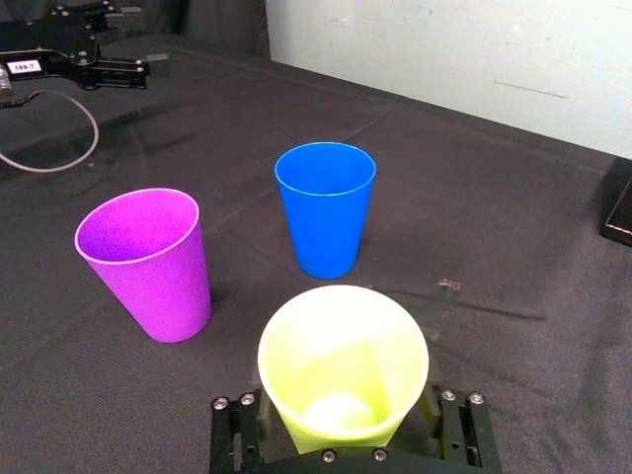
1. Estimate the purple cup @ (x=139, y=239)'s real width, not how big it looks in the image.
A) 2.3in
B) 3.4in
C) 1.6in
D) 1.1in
A) 2.3in
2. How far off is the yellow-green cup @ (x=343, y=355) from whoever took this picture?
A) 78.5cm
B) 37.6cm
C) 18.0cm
C) 18.0cm
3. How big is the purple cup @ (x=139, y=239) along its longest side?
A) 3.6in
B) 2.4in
A) 3.6in
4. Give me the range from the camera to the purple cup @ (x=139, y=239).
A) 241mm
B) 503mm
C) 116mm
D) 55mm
A) 241mm
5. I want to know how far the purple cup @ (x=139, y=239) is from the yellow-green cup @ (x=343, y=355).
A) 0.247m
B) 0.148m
B) 0.148m
